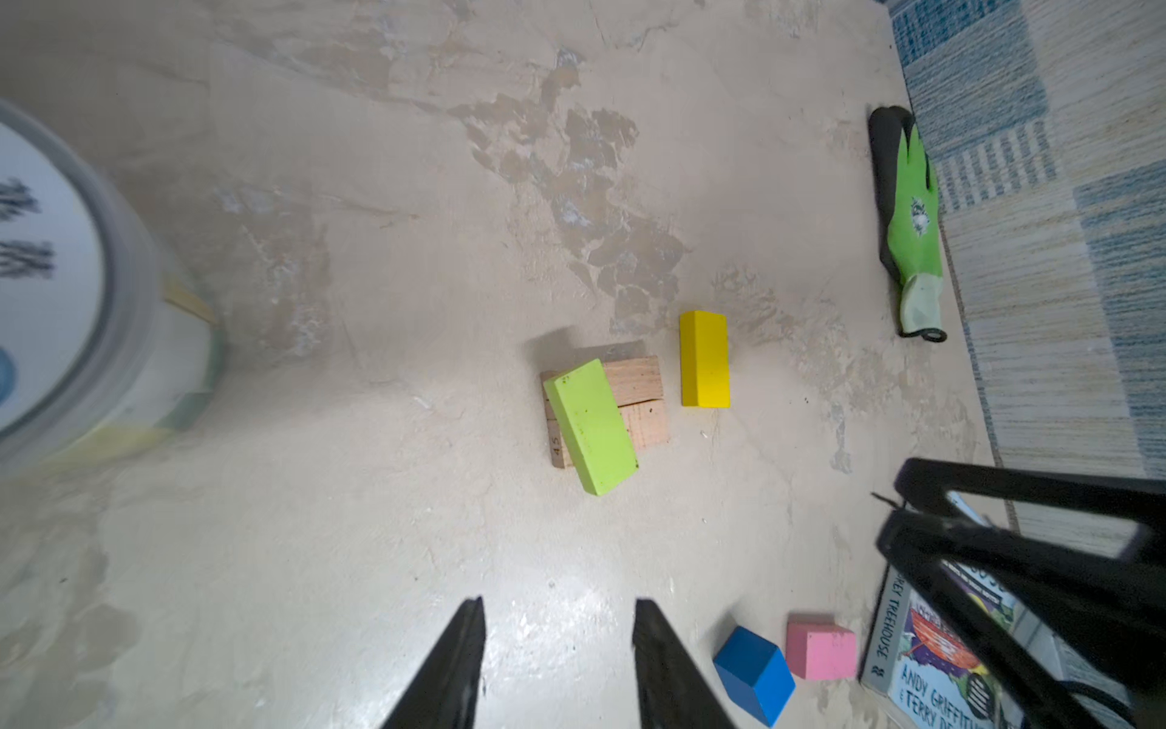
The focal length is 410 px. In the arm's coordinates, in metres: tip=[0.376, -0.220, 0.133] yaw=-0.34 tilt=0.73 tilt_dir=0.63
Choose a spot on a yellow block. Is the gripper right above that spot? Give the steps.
Yellow block: at (702, 327)
Where the gripper would land: (446, 491)
Gap right in the image ≈ 0.166 m
Gap up in the image ≈ 0.086 m
Image right, in the arm's axes = (cos(yaw), sin(yaw)) = (cos(-0.34), sin(-0.34)) = (0.943, -0.333)
Image up, in the arm's axes = (-sin(yaw), cos(yaw)) = (0.333, 0.943)
Move = gap right · image right + gap up · image up = 0.166 · (0.943, -0.333) + 0.086 · (0.333, 0.943) = (0.185, 0.026) m
New position = tip + move = (0.376, -0.220) + (0.185, 0.026) = (0.561, -0.194) m
Length of the move = √(0.185² + 0.026²) = 0.187 m
Lined up (within 0.02 m)? 0.187 ≥ 0.02, so no
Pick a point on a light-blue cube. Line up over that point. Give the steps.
Light-blue cube: at (755, 674)
Where the gripper would land: (446, 491)
Gap right in the image ≈ 0.177 m
Gap up in the image ≈ -0.111 m
Image right, in the arm's axes = (cos(yaw), sin(yaw)) = (cos(-0.34), sin(-0.34)) = (0.943, -0.333)
Image up, in the arm's axes = (-sin(yaw), cos(yaw)) = (0.333, 0.943)
Move = gap right · image right + gap up · image up = 0.177 · (0.943, -0.333) + (-0.111) · (0.333, 0.943) = (0.130, -0.164) m
New position = tip + move = (0.376, -0.220) + (0.130, -0.164) = (0.506, -0.384) m
Length of the move = √(0.130² + (-0.164)²) = 0.209 m
Already lined up (within 0.02 m)? 0.209 ≥ 0.02, so no
